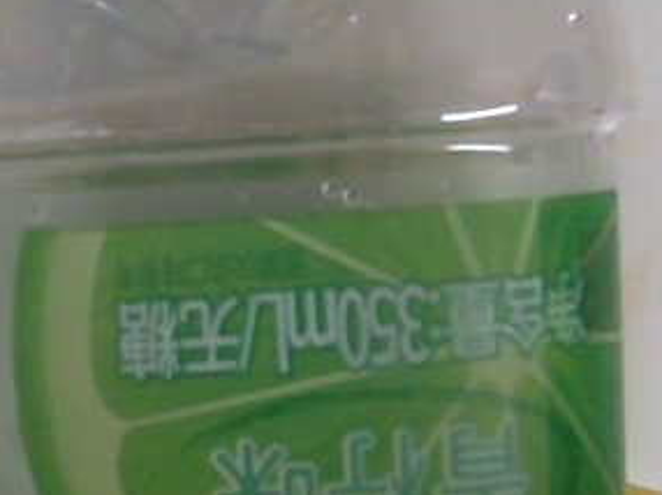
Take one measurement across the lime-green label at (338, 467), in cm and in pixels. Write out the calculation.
Physical span ≈ 4.0 cm
Edge pixels: (35, 474), (621, 461)
Apparent span = √((621 − 35)² + (474 − 461)²) = 586 px
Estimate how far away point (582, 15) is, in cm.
10.3
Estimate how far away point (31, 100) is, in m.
0.061
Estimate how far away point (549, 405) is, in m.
0.059
